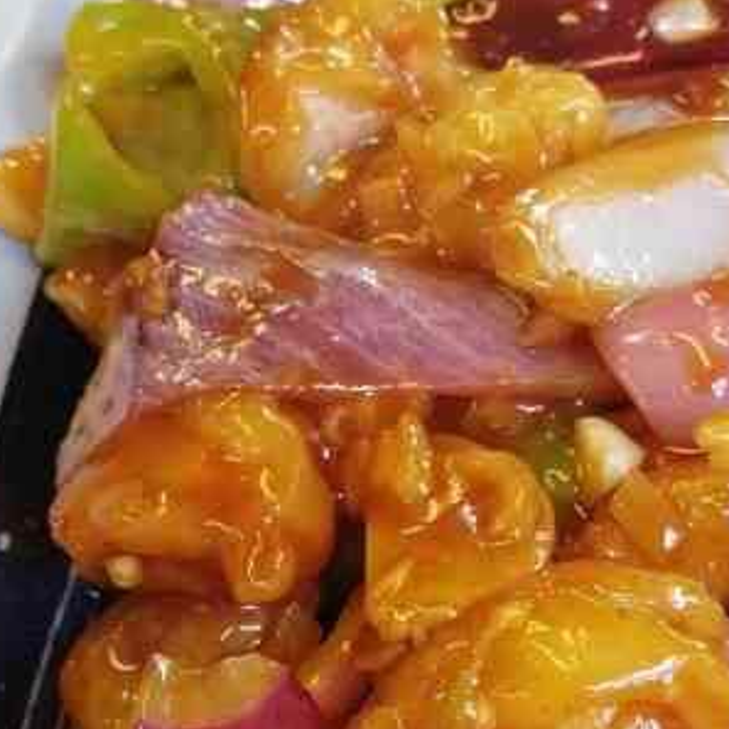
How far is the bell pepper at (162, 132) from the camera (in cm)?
31.0
